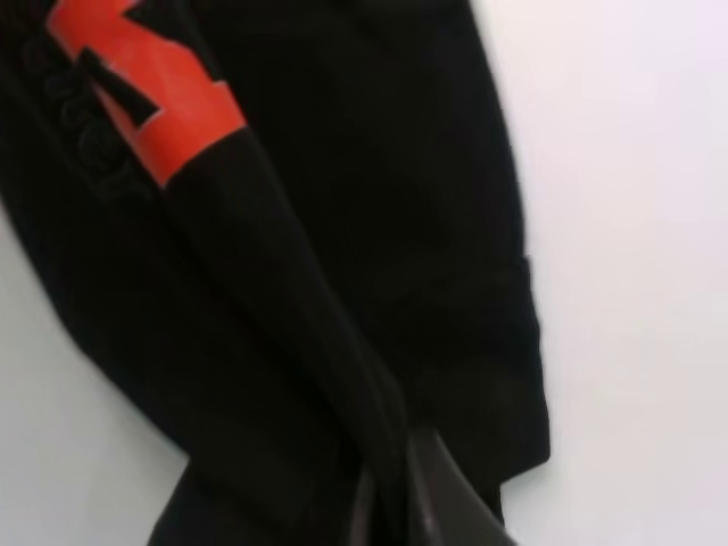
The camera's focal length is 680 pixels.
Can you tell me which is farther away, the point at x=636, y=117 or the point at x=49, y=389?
The point at x=636, y=117
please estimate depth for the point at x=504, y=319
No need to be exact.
0.26 m
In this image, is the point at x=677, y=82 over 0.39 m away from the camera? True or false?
False
